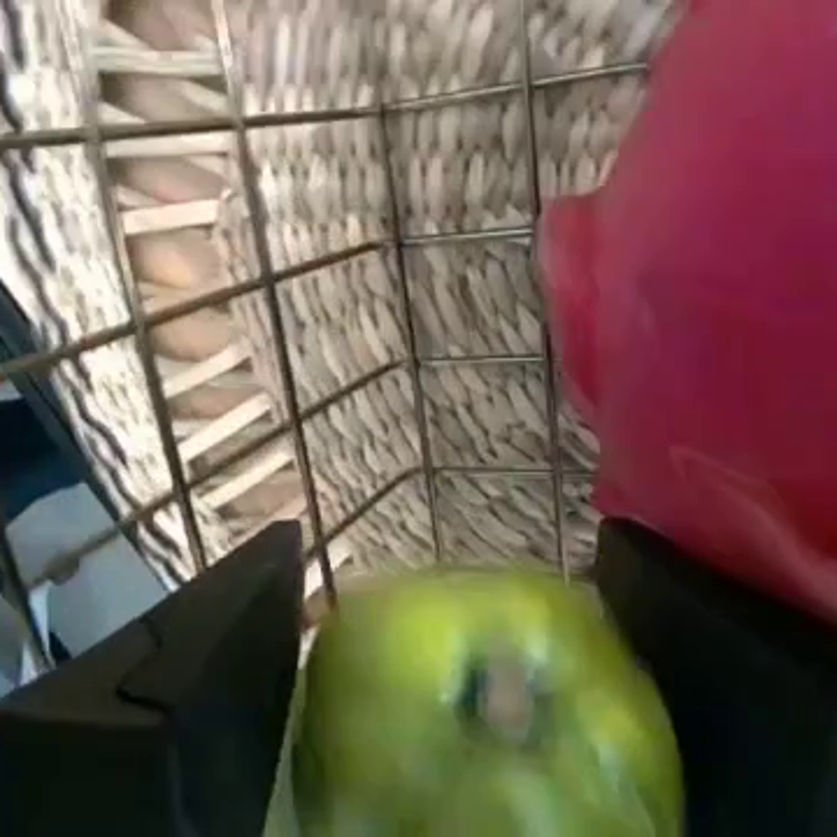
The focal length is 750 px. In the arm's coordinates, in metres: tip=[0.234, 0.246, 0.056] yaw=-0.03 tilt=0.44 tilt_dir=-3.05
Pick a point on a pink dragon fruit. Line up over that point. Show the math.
Pink dragon fruit: pixel (819, 303)
Going straight down, the gripper lands at: (464, 547)
Gap right in the image ≈ 0.037 m
Gap up in the image ≈ 0.044 m
Image right, in the arm's axes = (cos(yaw), sin(yaw)) = (cos(-0.03), sin(-0.03)) = (1.000, -0.030)
Image up, in the arm's axes = (-sin(yaw), cos(yaw)) = (0.030, 1.000)
Move = gap right × image right + gap up × image up = 0.037 × (1.000, -0.030) + 0.044 × (0.030, 1.000) = (0.038, 0.043) m
Goal = tip + move = (0.234, 0.246) + (0.038, 0.043) = (0.272, 0.289) m
Distance to move = √(0.038² + 0.043²) = 0.057 m
Already lined up (within 0.02 m)? 0.057 ≥ 0.02, so no
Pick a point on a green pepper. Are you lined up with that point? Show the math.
Green pepper: pixel (482, 696)
Going straight down, the gripper lands at: (464, 547)
Gap right in the image ≈ 0.015 m
Gap up in the image ≈ 0.006 m, ignoring height (the point only appears below the landing spot because of the viewpoint)
Image right, in the arm's axes = (cos(yaw), sin(yaw)) = (cos(-0.03), sin(-0.03)) = (1.000, -0.030)
Image up, in the arm's axes = (-sin(yaw), cos(yaw)) = (0.030, 1.000)
Move = gap right × image right + gap up × image up = 0.015 × (1.000, -0.030) + 0.006 × (0.030, 1.000) = (0.015, 0.006) m
Goal = tip + move = (0.234, 0.246) + (0.015, 0.006) = (0.249, 0.252) m
Distance to move = √(0.015² + 0.006²) = 0.016 m
Lined up (within 0.02 m)? 0.016 < 0.02, so yes
